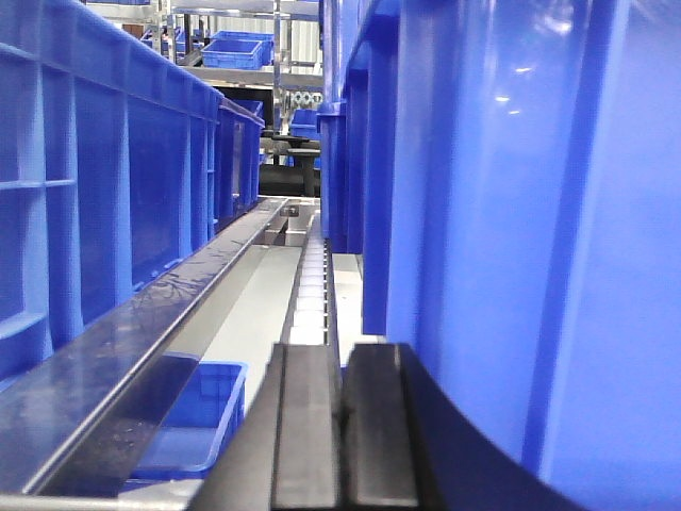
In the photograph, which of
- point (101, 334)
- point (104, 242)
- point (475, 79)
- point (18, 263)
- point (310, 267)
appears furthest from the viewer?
point (310, 267)

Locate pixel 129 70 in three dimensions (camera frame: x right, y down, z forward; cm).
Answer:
(-12.3, -10.0, 30.8)

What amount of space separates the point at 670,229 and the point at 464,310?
0.202 ft

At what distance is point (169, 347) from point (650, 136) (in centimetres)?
21.8

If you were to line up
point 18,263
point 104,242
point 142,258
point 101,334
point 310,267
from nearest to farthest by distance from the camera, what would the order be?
point 18,263 → point 101,334 → point 104,242 → point 142,258 → point 310,267

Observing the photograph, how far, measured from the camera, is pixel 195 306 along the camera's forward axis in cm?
31.0

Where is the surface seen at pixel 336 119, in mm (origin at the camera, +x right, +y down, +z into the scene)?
(-3, -135, 580)

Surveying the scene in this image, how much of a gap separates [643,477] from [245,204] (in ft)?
2.76

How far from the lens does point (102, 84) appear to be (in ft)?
0.90

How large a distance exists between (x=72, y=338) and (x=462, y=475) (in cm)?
24.2

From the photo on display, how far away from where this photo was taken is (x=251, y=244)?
522 mm

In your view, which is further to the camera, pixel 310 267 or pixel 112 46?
pixel 310 267

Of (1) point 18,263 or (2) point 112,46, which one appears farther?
(2) point 112,46

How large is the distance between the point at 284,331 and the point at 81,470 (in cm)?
19.4

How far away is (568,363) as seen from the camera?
0.15 m

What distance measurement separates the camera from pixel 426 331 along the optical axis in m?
0.17

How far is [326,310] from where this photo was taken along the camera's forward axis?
40.0 cm

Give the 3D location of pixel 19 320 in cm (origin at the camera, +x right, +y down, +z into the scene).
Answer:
(-13.2, 3.3, 21.8)

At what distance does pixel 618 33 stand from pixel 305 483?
122 mm

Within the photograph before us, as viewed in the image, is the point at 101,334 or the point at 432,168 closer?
the point at 432,168

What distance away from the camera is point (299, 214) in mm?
1098

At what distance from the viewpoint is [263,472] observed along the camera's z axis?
0.07 meters

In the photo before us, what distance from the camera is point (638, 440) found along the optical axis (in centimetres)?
17.1
